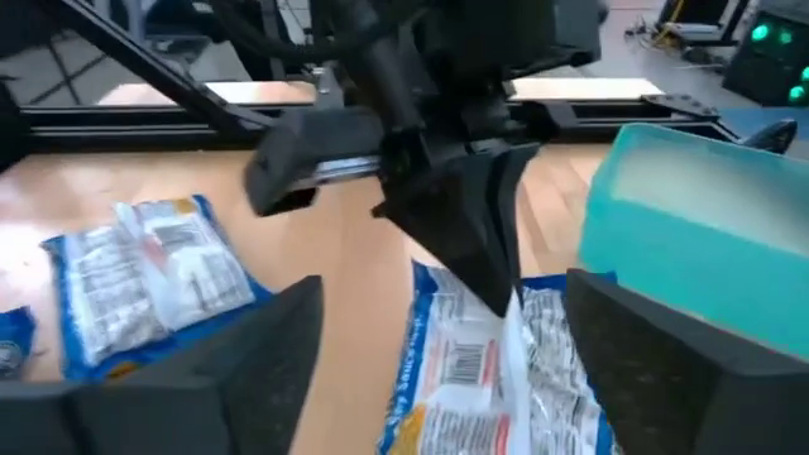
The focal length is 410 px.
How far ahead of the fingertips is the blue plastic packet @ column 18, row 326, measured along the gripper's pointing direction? About 9.7 centimeters.
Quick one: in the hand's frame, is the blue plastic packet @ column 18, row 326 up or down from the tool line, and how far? Down by 7.6 centimeters.
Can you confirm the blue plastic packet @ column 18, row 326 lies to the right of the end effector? nope
